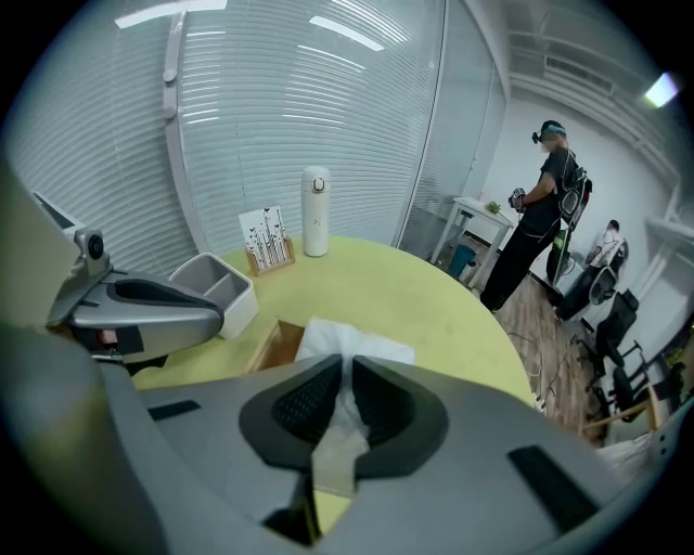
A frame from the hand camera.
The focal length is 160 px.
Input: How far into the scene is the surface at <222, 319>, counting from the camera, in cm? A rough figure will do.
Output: 11 cm
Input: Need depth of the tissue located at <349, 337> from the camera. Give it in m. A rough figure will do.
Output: 0.13 m
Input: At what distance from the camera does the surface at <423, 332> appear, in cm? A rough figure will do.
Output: 27 cm
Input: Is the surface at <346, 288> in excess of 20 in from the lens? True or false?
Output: false
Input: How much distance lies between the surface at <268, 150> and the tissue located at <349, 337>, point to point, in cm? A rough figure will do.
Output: 54 cm
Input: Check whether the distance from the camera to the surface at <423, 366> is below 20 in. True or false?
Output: true
